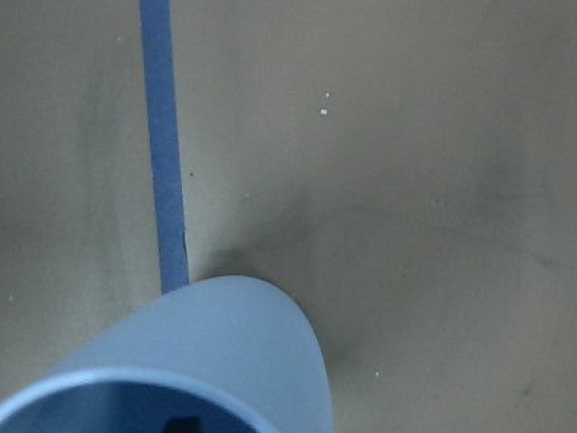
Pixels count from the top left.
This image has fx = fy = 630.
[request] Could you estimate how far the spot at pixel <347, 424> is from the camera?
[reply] About 9.0 inches
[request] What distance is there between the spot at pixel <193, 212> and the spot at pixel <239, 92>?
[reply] About 1.7 inches
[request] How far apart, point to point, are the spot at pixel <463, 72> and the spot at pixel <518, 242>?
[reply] About 2.4 inches
